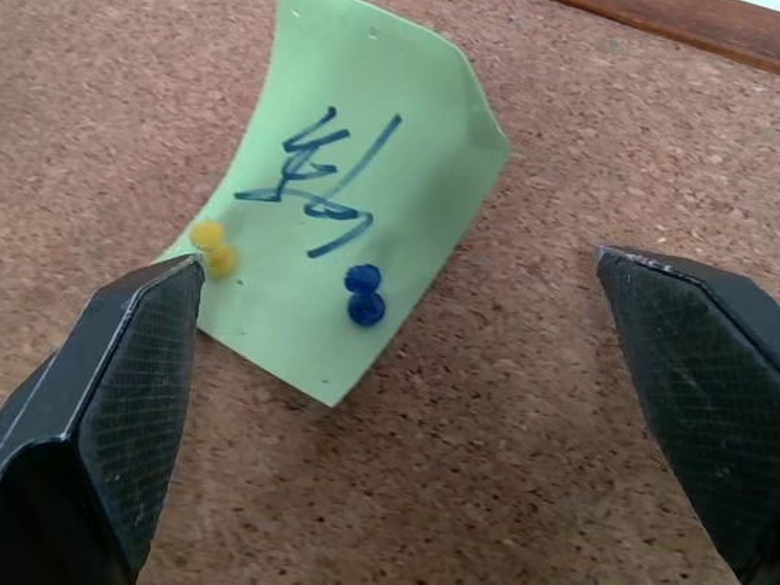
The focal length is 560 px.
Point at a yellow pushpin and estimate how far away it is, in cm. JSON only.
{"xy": [212, 247], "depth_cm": 11.4}
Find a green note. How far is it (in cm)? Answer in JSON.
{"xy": [355, 209], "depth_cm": 12.1}
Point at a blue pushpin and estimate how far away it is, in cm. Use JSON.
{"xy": [361, 300], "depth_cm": 10.9}
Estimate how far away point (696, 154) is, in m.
0.12
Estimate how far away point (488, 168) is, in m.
0.12
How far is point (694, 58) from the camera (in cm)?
13.5
